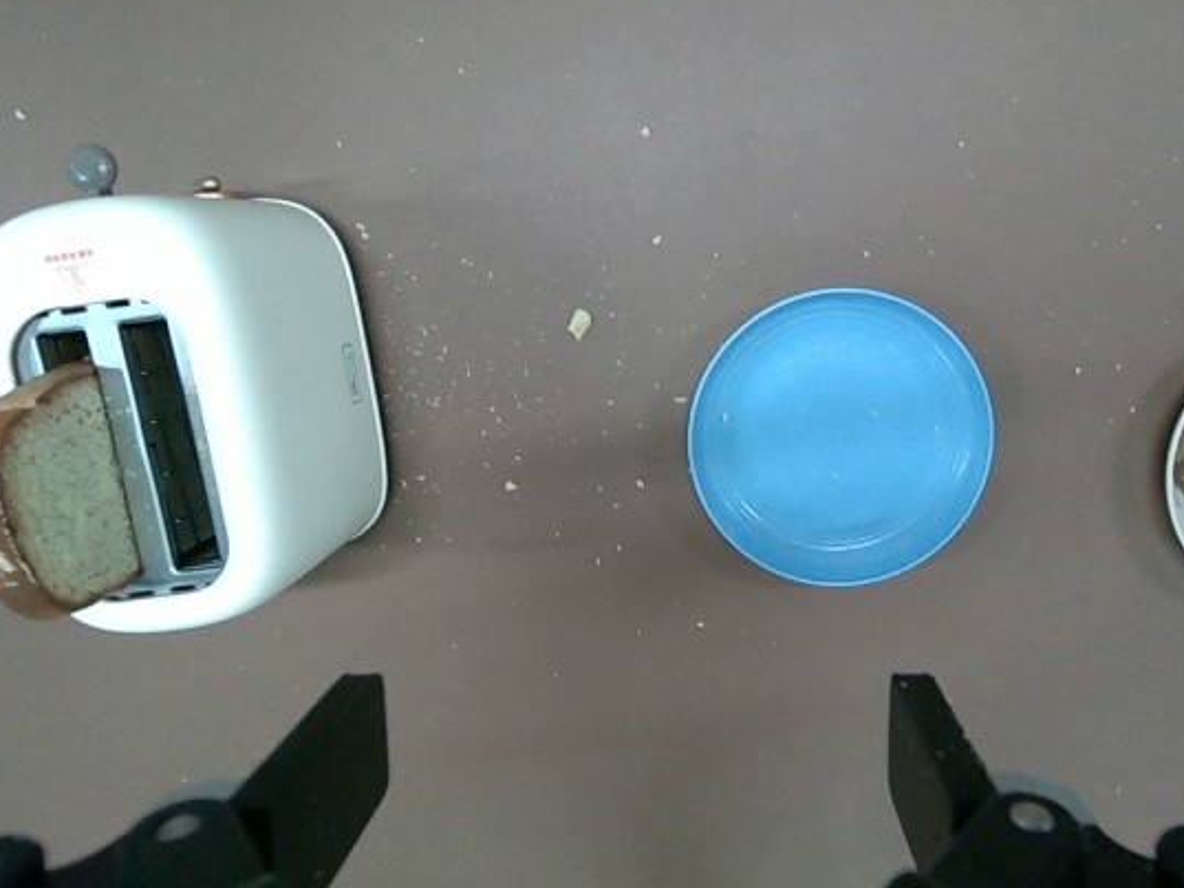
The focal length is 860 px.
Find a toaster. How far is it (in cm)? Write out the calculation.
Position in the image: (210, 302)
Endpoints: (101, 150), (271, 595)
Size in the image = sqrt((271 - 101)^2 + (595 - 150)^2) = 476 px
Physical size ≈ 24.0 cm
Depth = focal length * physical size / size in the image = 860 * 24.0 / 476 = 43.4 cm
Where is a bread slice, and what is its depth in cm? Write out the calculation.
Position in the image: (58, 534)
Endpoints: (24, 386), (70, 611)
Size in the image = sqrt((70 - 24)^2 + (611 - 386)^2) = 230 px
Physical size ≈ 10.4 cm
Depth = focal length * physical size / size in the image = 860 * 10.4 / 230 = 38.9 cm
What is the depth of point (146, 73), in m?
0.551
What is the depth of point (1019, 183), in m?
0.552
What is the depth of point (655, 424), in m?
0.580
